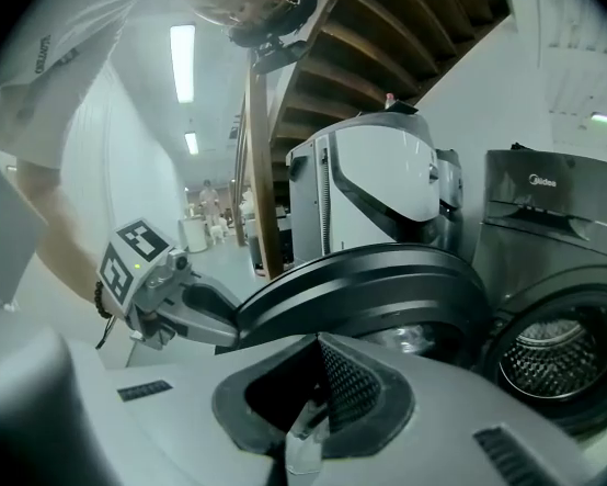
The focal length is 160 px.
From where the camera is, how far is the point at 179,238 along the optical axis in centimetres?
286.1

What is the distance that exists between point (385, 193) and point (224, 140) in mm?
3903

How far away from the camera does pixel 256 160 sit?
1230mm

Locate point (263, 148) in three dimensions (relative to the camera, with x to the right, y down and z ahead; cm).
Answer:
(-32.6, -74.7, 122.6)

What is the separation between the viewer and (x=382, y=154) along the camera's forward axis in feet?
1.479

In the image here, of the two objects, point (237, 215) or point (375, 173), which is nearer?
point (375, 173)

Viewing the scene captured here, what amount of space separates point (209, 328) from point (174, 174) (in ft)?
13.318

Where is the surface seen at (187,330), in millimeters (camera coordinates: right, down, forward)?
(-128, 93, 150)

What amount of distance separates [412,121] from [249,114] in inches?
46.80

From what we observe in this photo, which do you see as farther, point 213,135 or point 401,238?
point 213,135

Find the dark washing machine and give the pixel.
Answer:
(580, 226)

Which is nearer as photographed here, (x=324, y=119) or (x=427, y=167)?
(x=427, y=167)

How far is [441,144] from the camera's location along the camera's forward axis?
1.089 meters

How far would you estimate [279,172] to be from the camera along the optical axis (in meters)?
1.658

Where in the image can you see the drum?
(553, 350)

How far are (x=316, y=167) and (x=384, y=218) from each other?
346 mm

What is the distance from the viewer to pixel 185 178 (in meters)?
3.472

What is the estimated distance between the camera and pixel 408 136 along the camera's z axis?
0.414 meters

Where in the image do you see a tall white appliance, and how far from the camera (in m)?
[382, 181], 0.470 m

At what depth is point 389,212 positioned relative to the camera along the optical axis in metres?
0.480
